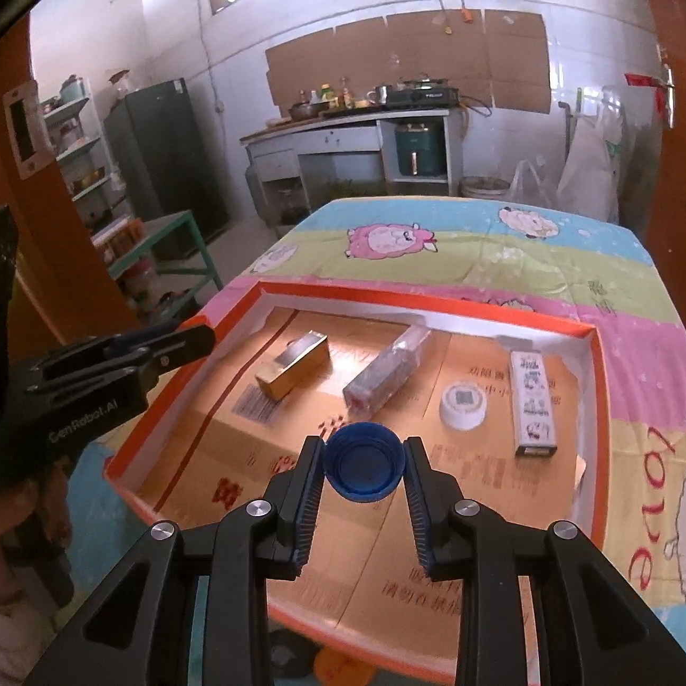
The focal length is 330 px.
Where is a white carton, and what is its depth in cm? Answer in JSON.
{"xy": [532, 404], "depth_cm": 18.1}
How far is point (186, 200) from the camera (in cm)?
207.9
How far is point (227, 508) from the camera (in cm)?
17.8
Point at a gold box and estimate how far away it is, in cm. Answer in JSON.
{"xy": [293, 372], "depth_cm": 22.9}
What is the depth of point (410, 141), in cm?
134.5
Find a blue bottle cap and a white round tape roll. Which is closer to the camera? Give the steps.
Blue bottle cap: at (364, 467), depth ≈ 11.7 cm
White round tape roll: at (463, 405), depth ≈ 18.8 cm
Comparison: 11.7 < 18.8
Closer to the camera: blue bottle cap
